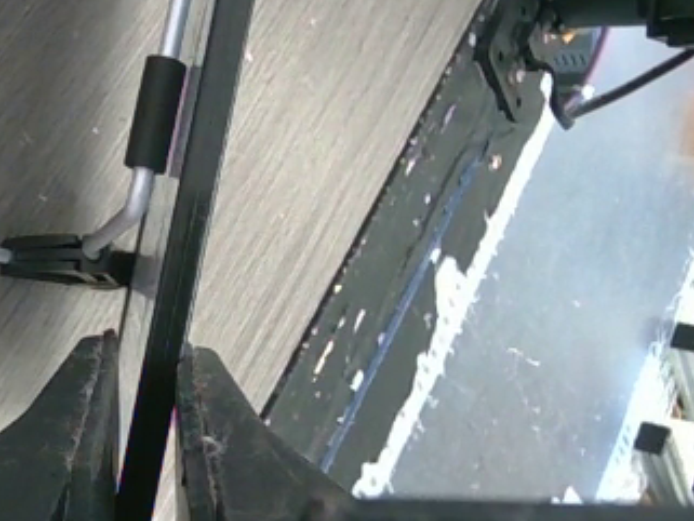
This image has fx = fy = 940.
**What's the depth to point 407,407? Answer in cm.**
approximately 57.1 centimetres

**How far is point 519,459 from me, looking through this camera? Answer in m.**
approximately 0.726 metres

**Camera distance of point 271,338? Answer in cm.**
approximately 45.6 centimetres

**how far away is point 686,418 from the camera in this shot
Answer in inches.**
approximately 41.4 inches

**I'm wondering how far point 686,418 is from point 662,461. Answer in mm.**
approximately 114 millimetres

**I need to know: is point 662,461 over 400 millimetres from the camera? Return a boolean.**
true

